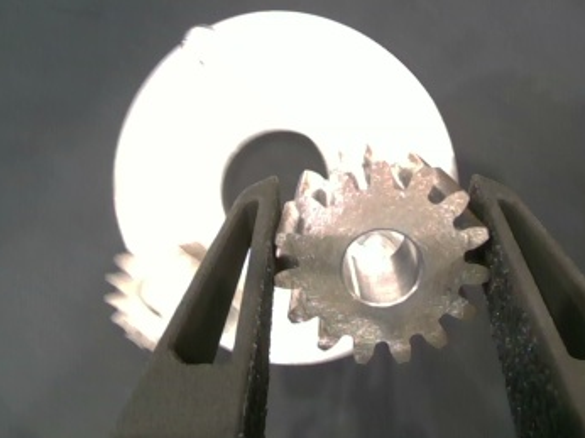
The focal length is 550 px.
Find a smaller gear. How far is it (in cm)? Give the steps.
Pixel: (377, 274)
Edge pixels: (379, 343), (386, 163)
Span in pixels = √((386 − 379)² + (343 − 163)²) = 180 px
Actual span ≈ 3.6 cm
Depth = focal length × actual span ÷ span in pixels = 550 × 3.6 ÷ 180 = 11.0 cm
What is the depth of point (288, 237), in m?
0.103
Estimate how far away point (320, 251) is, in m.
0.105
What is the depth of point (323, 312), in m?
0.109
